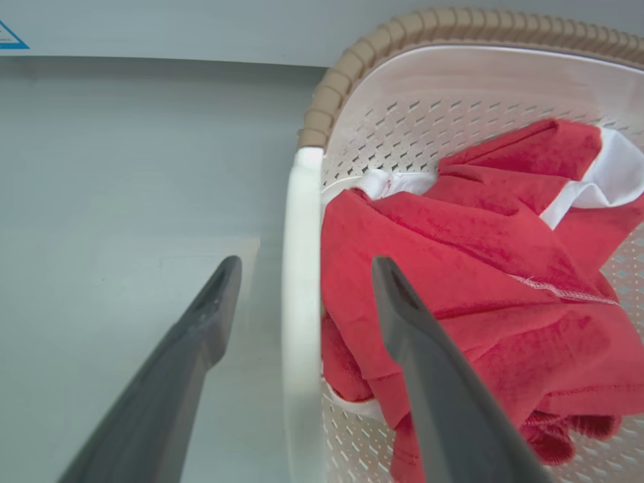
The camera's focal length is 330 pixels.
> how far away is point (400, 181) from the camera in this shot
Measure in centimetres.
23.1 centimetres, roughly.
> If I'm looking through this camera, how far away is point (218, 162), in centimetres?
About 26.2 centimetres.
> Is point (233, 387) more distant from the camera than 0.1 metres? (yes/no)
Yes
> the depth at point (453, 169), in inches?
8.9 inches, roughly.
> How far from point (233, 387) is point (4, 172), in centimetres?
approx 24.1 centimetres
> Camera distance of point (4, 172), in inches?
Close to 9.1 inches.
